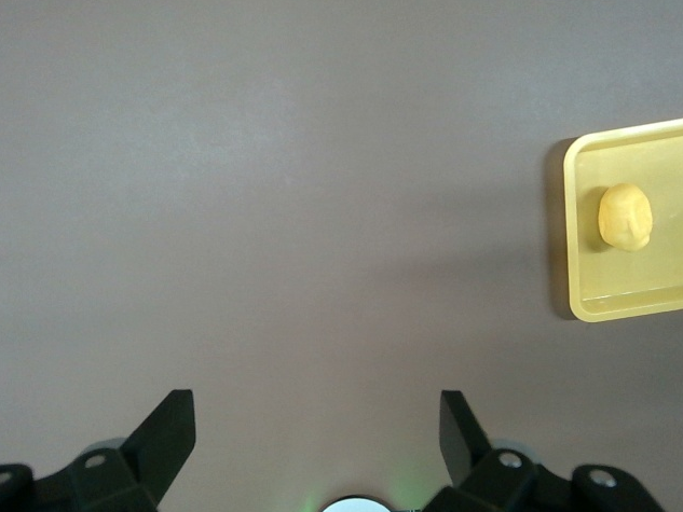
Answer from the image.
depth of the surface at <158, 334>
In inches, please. 24.9 in
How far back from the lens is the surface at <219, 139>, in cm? 57.2 cm
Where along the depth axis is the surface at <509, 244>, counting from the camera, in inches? 23.3 in
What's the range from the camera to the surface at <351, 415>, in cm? 65.3 cm
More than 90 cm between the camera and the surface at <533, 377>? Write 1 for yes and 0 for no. 0
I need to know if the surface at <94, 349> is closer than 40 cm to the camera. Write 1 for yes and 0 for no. 0
